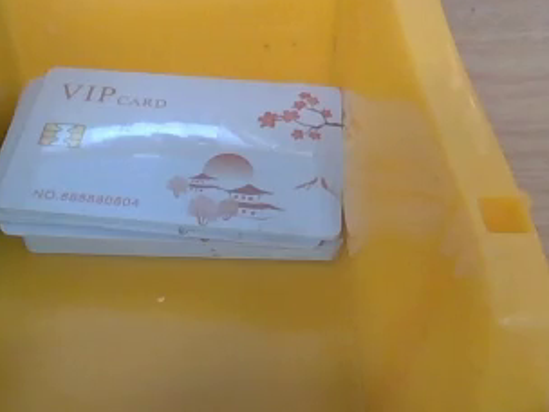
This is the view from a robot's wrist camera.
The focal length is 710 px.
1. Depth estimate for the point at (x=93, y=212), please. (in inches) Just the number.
6.8
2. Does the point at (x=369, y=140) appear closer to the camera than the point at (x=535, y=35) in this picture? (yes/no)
yes
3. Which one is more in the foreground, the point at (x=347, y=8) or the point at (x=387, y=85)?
point at (x=387, y=85)
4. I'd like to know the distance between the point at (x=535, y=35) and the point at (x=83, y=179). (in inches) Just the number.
7.1
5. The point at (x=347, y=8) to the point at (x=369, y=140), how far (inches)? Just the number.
1.7
